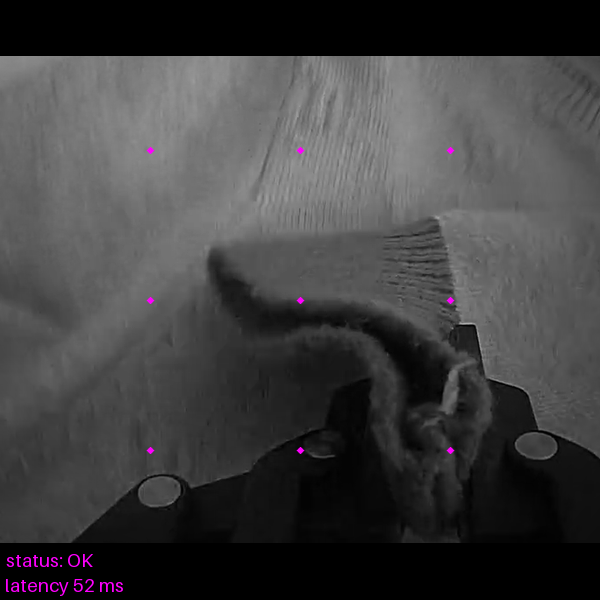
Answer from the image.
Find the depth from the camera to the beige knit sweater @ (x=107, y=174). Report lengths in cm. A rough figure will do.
15 centimetres

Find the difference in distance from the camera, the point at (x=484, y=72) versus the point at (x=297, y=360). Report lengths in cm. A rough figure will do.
6 centimetres

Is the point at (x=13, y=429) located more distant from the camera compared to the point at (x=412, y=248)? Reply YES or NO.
NO

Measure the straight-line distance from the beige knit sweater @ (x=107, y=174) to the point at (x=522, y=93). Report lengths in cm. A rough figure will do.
16 centimetres

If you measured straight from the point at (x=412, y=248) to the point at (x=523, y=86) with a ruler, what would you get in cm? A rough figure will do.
10 centimetres

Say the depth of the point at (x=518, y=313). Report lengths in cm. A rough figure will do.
14 centimetres

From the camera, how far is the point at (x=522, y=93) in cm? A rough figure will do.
19 centimetres

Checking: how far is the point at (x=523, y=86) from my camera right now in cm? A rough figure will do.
19 centimetres

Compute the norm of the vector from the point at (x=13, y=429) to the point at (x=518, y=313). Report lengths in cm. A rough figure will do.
14 centimetres

